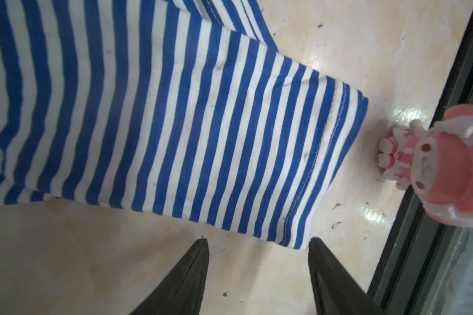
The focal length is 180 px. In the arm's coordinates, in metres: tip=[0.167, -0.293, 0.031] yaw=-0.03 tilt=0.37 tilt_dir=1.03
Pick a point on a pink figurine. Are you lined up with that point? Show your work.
Pink figurine: at (440, 162)
Going straight down, the gripper lands at: (249, 229)
Offset right in the image: about 0.093 m
Offset up in the image: about 0.044 m
Image right, in the arm's axes = (cos(yaw), sin(yaw)) = (cos(-0.03), sin(-0.03)) = (1.000, -0.030)
Image up, in the arm's axes = (-sin(yaw), cos(yaw)) = (0.030, 1.000)
Move = offset right * image right + offset up * image up = 0.093 * (1.000, -0.030) + 0.044 * (0.030, 1.000) = (0.094, 0.041) m
New position = tip + move = (0.167, -0.293) + (0.094, 0.041) = (0.261, -0.252) m
Distance to move = sqrt(0.094^2 + 0.041^2) = 0.103 m
Lined up (within 0.02 m)? 0.103 >= 0.02, so no
